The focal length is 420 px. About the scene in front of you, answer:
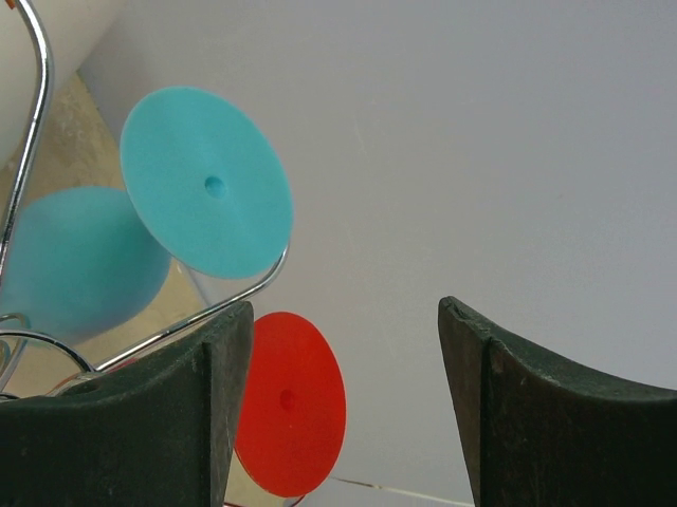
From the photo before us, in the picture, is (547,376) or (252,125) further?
(252,125)

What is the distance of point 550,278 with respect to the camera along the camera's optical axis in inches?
14.47

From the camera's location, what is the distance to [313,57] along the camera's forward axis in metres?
0.358

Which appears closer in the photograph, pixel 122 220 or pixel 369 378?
pixel 122 220

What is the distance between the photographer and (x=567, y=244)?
1.139ft

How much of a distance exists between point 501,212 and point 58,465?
0.356m

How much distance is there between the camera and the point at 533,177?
0.334m

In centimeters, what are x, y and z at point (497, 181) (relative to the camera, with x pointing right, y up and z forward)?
(12.7, 6.5, 34.6)

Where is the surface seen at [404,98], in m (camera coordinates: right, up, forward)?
(0.049, 0.134, 0.345)

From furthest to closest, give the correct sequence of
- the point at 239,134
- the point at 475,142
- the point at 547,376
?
the point at 475,142
the point at 239,134
the point at 547,376

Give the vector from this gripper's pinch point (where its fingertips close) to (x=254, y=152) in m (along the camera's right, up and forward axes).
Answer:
(-0.036, 0.059, 0.019)

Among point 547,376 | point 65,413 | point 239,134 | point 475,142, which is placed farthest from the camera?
point 475,142

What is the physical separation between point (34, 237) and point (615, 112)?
36.2cm

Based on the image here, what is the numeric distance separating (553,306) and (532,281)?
1.25 inches

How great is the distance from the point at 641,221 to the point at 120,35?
51.0 cm

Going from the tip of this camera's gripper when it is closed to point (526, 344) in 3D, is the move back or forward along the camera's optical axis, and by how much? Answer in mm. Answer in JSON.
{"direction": "back", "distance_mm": 51}

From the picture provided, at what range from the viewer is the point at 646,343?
14.10 inches

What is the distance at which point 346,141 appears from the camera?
0.385 metres

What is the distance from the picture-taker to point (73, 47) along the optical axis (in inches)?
9.68

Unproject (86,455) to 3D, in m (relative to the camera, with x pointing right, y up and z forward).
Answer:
(-0.036, -0.027, 0.056)

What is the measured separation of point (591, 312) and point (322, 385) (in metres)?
0.286

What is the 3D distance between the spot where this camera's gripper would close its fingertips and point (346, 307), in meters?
0.342

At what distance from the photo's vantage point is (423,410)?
0.527 metres

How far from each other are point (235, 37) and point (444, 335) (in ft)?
1.170

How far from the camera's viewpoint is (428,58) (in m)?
0.322

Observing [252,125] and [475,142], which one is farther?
[475,142]

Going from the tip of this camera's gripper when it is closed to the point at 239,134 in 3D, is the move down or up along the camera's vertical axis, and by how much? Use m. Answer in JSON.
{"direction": "up", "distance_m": 0.065}
